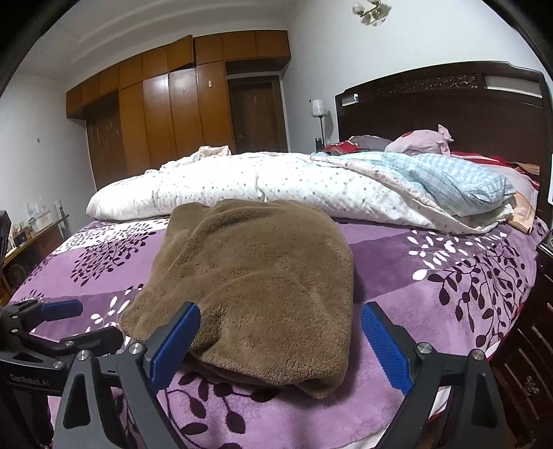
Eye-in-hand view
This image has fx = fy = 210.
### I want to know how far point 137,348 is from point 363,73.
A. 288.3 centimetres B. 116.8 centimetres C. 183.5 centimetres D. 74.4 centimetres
C

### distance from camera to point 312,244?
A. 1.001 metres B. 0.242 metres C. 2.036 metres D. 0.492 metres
B

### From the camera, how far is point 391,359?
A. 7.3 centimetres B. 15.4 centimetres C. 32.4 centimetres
A

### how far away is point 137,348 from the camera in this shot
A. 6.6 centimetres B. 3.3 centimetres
A

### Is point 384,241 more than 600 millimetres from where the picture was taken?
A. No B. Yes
A

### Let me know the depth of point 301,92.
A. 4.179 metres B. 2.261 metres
B

